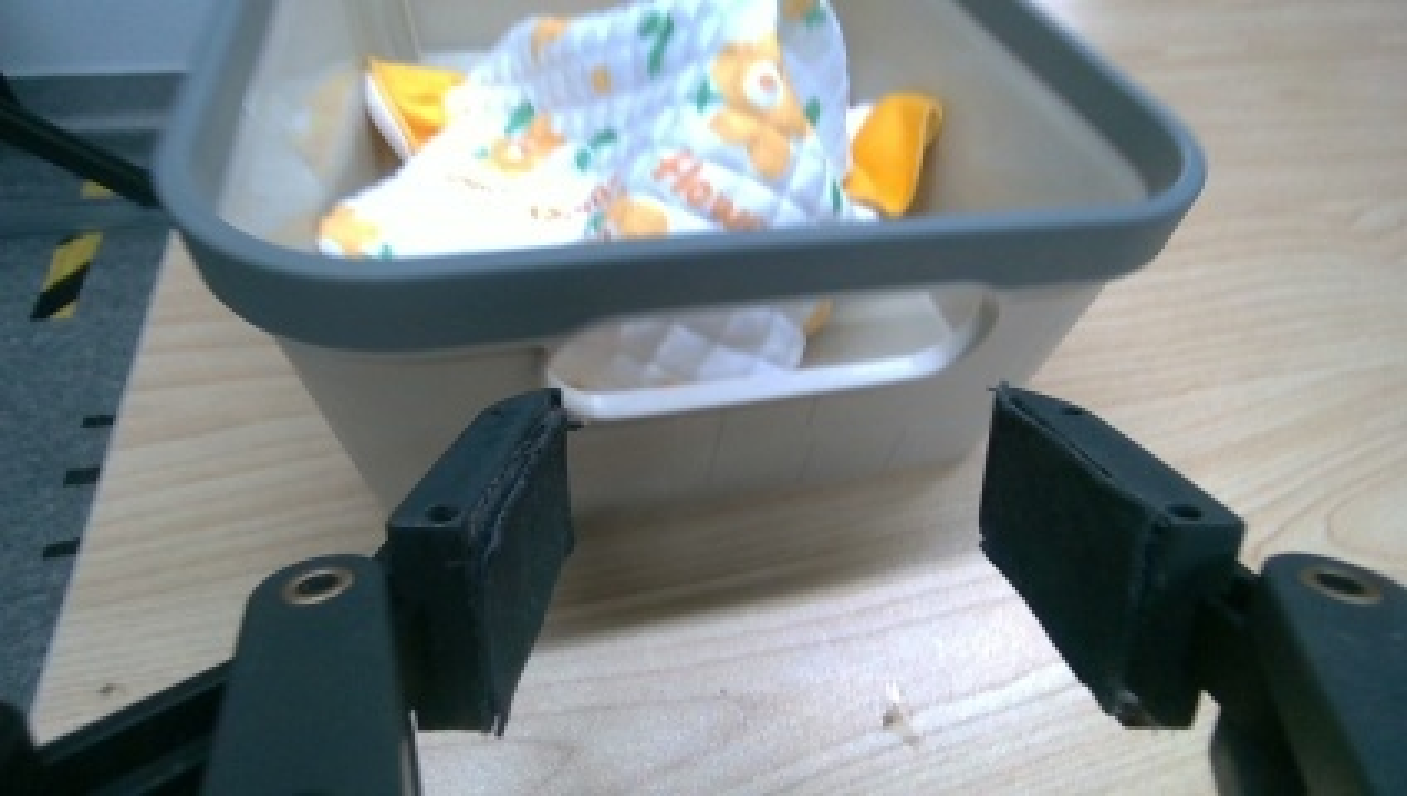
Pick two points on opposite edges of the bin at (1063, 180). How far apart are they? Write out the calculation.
Real span ≈ 16.4 cm
Opposite edges: (197, 258), (1149, 258)
Span in pixels = 1149 − 197 = 952 px
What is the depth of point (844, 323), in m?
0.23
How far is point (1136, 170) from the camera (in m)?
0.16
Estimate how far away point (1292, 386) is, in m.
0.24
